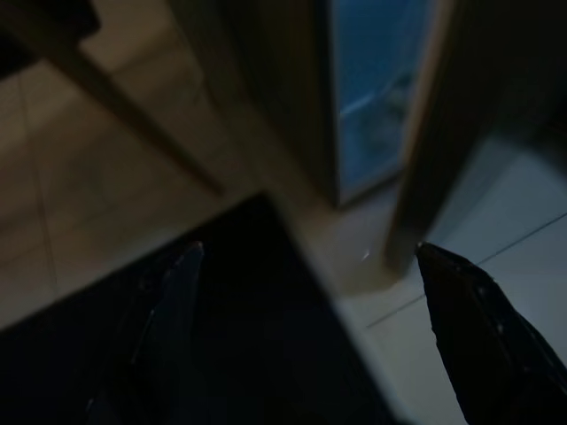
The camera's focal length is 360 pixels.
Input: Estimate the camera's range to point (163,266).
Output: 8.7 cm
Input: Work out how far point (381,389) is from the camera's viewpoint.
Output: 60.4 cm
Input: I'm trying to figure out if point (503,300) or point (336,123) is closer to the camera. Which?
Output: Point (503,300)
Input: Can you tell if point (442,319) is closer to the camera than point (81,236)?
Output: Yes
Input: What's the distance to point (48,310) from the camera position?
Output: 80.6 cm
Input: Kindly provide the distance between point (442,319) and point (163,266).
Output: 7.4 cm
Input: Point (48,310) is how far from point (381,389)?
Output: 74.4 cm
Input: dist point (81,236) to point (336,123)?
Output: 69.5 cm
